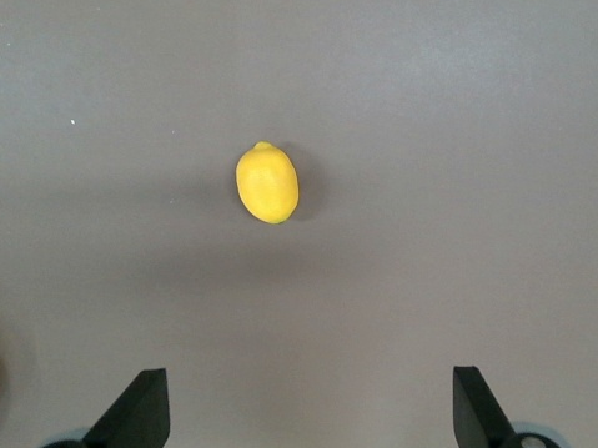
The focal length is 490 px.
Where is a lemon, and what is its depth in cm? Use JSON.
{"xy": [266, 172], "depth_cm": 51.6}
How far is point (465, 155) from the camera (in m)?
0.560
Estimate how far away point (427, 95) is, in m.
0.549
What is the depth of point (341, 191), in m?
0.572
